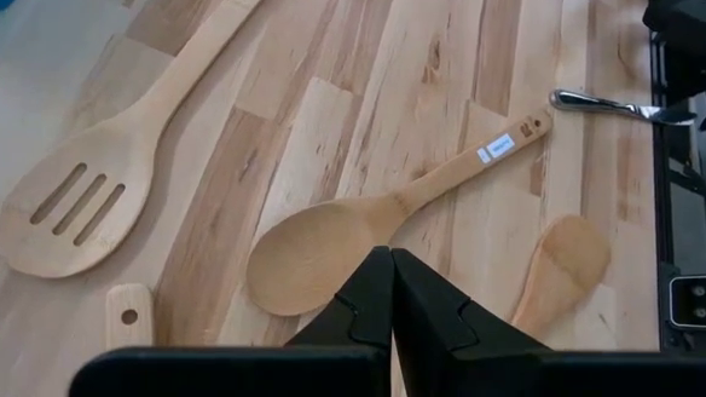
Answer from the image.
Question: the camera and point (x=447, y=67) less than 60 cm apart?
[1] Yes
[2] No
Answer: 1

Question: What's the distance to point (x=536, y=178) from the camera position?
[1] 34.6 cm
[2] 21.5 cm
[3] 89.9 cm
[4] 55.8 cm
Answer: 1

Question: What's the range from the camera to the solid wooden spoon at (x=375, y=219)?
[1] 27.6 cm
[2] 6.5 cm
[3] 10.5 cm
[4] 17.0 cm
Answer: 1

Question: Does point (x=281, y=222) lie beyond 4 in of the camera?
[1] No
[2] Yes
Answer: 2

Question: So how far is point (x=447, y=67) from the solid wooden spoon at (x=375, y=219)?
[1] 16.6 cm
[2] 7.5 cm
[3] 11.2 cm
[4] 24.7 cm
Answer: 1

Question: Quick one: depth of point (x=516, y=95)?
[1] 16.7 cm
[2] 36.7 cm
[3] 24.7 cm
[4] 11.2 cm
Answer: 2

